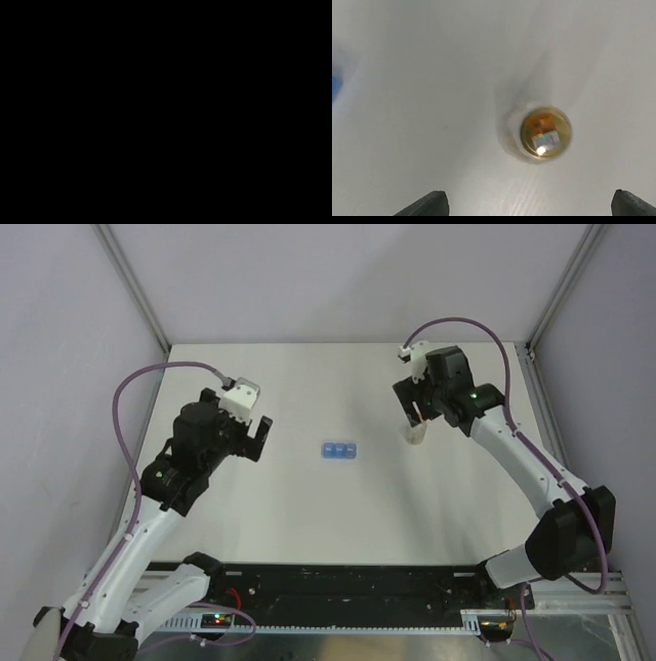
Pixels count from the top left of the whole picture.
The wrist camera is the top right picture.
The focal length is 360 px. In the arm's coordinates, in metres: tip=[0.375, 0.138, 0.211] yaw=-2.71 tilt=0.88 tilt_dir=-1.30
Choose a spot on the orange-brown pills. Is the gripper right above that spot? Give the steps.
Orange-brown pills: pixel (545, 130)
Where the gripper would land: (494, 172)
Error right in the image ~ 0.028 m
Error up in the image ~ 0.033 m
Image right, in the arm's axes = (cos(yaw), sin(yaw)) = (cos(-2.71), sin(-2.71)) = (-0.908, -0.418)
Image up, in the arm's axes = (-sin(yaw), cos(yaw)) = (0.418, -0.908)
Move = error right * image right + error up * image up = 0.028 * (-0.908, -0.418) + 0.033 * (0.418, -0.908) = (-0.012, -0.042) m
Target = tip + move = (0.375, 0.138) + (-0.012, -0.042) = (0.363, 0.096) m
Distance to move = sqrt((-0.012)**2 + (-0.042)**2) = 0.044 m
Lined up (within 0.02 m)? 0.044 >= 0.02, so no
